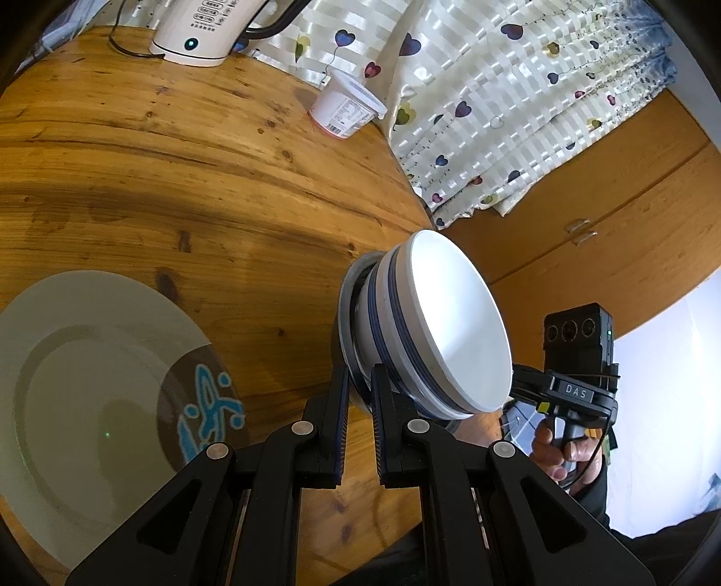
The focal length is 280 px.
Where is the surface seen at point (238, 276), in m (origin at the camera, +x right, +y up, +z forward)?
(-0.086, 0.018, 0.185)

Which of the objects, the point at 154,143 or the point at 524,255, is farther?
the point at 524,255

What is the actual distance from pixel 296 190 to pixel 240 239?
0.10 meters

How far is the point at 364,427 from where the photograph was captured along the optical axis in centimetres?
20.4

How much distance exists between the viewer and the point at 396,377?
119mm

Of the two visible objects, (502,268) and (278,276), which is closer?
(278,276)

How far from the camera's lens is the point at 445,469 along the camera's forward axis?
59mm

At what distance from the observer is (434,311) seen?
11.8 cm

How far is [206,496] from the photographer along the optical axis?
0.05 m

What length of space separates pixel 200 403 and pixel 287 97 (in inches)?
18.93

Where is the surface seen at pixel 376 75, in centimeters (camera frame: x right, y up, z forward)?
(4.5, 57.4, 52.8)

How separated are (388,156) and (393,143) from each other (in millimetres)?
236

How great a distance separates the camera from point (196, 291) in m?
0.16

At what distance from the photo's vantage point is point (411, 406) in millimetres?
91

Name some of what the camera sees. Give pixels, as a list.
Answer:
- plate [90,405]

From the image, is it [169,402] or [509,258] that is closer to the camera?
[169,402]

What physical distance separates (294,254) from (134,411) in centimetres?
17.8

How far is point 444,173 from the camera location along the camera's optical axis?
0.93 meters
